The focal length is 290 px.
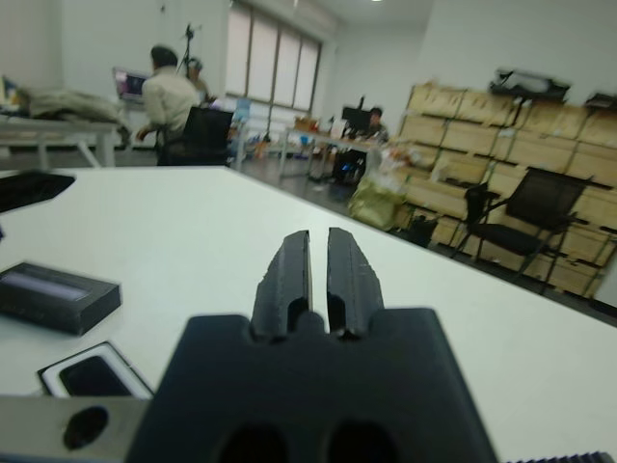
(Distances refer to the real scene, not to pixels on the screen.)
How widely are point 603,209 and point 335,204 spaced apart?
2254mm

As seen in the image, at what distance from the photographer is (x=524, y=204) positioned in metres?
2.01

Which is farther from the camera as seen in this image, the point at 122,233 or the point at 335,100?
the point at 335,100

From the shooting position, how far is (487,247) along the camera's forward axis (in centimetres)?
242.5

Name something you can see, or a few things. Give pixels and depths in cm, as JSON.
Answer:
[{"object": "box", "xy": [92, 375], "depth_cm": 19.7}, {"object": "lid", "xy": [56, 296], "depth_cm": 25.3}]

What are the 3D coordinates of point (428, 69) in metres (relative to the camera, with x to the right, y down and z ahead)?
(1.170, -1.892, 3.035)

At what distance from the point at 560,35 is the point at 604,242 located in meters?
1.76

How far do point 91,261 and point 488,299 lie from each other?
1.831 feet

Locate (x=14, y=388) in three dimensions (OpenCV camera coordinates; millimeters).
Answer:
(-219, 102, 196)

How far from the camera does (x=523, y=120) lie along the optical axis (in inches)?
92.19

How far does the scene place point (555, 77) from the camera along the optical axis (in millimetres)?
2346

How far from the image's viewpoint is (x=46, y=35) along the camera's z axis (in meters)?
2.74

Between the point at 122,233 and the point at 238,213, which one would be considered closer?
the point at 122,233

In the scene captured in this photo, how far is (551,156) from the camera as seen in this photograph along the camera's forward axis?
214.5 centimetres

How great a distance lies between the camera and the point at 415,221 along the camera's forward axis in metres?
2.48

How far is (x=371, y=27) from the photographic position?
14.210 ft

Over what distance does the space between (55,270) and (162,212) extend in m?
0.26

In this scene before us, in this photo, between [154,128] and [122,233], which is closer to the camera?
[122,233]
